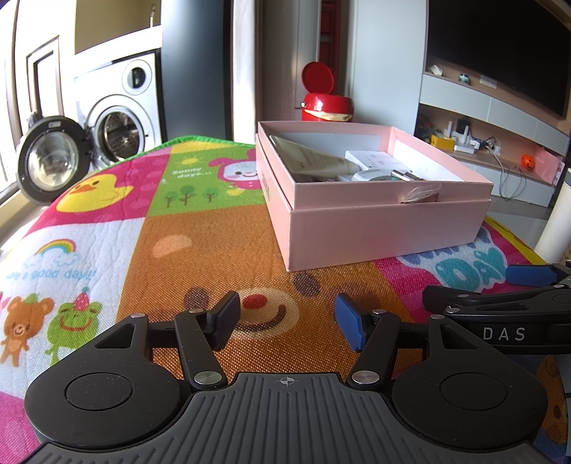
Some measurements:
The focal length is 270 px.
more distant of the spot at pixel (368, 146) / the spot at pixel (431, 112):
the spot at pixel (431, 112)
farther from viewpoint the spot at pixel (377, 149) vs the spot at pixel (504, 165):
the spot at pixel (504, 165)
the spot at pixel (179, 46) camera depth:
91.8 centimetres
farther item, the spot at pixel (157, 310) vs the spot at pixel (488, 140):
the spot at pixel (488, 140)
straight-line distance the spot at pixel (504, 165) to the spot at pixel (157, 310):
240.4 centimetres
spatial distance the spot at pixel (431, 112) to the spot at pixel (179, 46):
173.7 centimetres
